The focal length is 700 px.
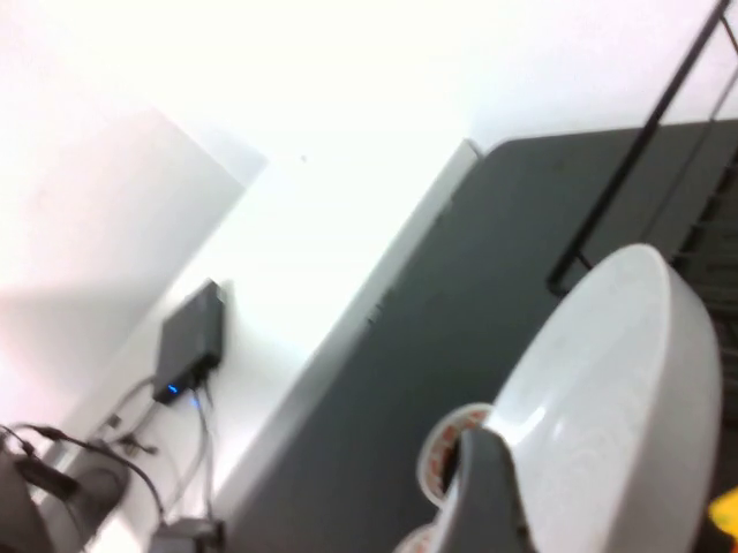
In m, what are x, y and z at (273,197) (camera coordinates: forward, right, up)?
(1.259, -0.168, 0.169)

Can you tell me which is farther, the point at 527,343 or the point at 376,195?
the point at 376,195

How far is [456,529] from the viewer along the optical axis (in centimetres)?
8.5

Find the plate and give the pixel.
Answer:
(610, 392)

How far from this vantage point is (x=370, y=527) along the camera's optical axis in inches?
23.58

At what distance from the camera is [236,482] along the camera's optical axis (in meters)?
0.81

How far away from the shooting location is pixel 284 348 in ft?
2.98

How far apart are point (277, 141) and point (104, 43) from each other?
369mm

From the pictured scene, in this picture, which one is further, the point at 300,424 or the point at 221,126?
the point at 221,126

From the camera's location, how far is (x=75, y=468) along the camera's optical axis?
1.06 meters

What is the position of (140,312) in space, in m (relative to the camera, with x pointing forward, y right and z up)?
(1.427, -0.461, -0.043)

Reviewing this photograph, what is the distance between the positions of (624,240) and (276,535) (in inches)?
16.49

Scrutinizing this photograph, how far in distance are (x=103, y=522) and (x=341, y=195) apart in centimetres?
56.5

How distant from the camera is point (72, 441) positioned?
1088mm

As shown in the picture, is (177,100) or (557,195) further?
(177,100)

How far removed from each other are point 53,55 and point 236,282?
54.6cm

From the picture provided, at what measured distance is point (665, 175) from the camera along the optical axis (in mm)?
627

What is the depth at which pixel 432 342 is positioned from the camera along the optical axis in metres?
0.69
